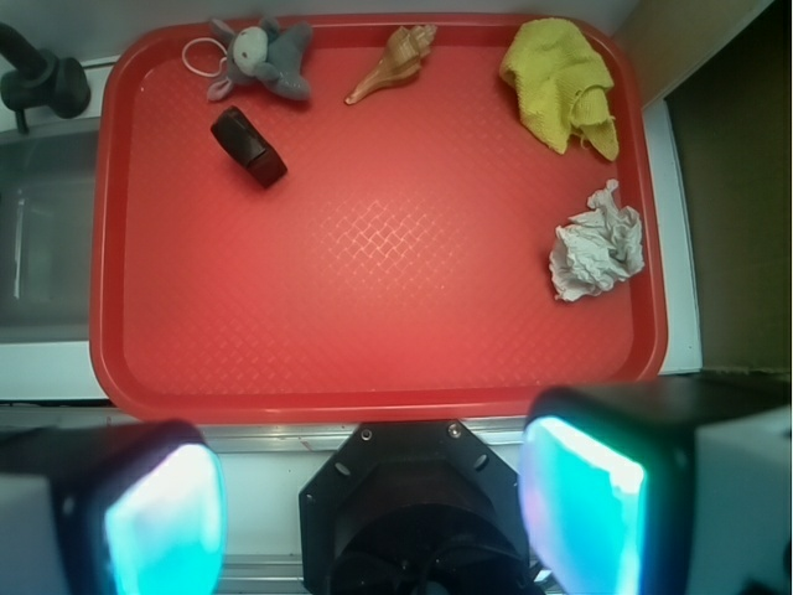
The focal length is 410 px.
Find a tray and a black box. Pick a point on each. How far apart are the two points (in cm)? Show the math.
Tray: pixel (372, 324), depth ≈ 29.6 cm
Black box: pixel (248, 148), depth ≈ 27.3 cm
Difference across the image ≈ 14.6 cm
Depth difference = 29.6 − 27.3 = 2.3 cm
Straight-line distance = √(difference across the image² + depth difference²) = √(14.6² + 2.3²) = 14.8 cm
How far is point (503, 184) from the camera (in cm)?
30.7
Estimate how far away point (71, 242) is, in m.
0.303
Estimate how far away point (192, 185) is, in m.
0.301
